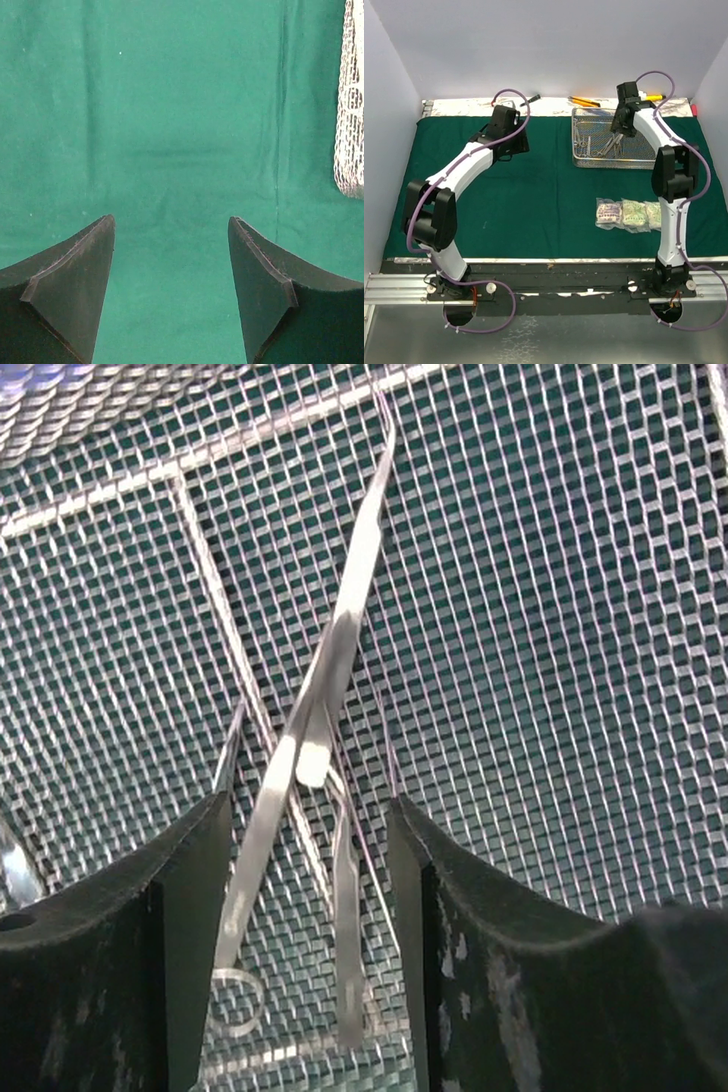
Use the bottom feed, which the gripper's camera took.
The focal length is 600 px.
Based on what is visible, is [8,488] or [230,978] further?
[230,978]

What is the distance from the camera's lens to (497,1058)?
0.195 feet

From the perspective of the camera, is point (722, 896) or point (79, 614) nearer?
point (79, 614)

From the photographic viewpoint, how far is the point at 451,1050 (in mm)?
70

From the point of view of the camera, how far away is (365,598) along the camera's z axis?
7.30 inches

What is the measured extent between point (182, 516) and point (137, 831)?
0.107 meters

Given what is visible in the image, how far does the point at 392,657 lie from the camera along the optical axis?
0.191 metres

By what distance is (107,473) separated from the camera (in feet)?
0.573

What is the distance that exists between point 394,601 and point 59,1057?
15.3 cm

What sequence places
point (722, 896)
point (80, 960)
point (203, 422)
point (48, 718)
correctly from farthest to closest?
point (722, 896), point (48, 718), point (203, 422), point (80, 960)

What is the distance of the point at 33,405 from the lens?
16.7 centimetres

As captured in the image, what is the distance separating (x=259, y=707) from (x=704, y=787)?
151 mm

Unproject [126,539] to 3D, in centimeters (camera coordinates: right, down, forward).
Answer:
(-7.3, -5.8, 18.0)

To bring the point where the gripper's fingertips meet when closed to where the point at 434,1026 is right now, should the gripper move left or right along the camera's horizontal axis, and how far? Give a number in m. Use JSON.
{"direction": "right", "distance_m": 0.024}

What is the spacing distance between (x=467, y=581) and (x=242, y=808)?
105 millimetres

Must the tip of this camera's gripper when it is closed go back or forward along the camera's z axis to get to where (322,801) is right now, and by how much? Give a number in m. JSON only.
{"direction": "forward", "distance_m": 0.054}

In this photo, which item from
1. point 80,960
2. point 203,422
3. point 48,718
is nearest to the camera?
point 80,960

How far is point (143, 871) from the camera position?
0.094 meters

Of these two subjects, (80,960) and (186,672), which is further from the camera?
(186,672)

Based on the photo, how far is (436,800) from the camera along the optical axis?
0.666 feet

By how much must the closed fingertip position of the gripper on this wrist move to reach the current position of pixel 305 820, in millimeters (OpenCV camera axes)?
(-6, 11, 55)

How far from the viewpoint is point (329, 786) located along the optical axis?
0.201m

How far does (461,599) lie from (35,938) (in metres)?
0.155

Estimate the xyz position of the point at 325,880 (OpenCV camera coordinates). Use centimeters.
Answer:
(-1.4, 5.4, 20.9)

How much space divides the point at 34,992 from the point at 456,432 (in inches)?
6.88

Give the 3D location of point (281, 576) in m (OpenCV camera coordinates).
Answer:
(-0.026, -0.047, 0.184)

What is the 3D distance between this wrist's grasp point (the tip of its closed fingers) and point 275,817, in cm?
5.8
